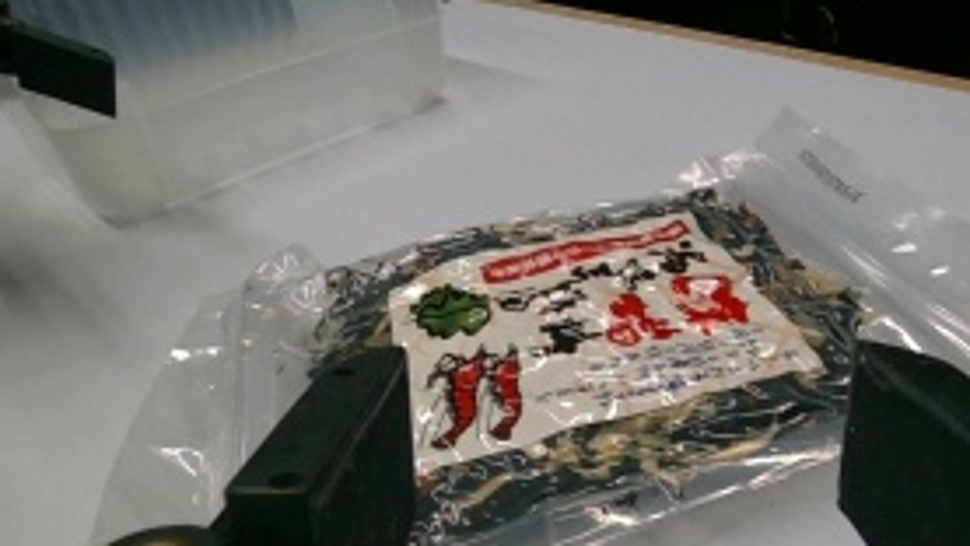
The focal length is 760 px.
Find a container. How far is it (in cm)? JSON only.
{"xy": [271, 36], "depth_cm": 50.1}
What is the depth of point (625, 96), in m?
0.453
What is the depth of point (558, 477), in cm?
19.7
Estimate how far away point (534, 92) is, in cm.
46.9
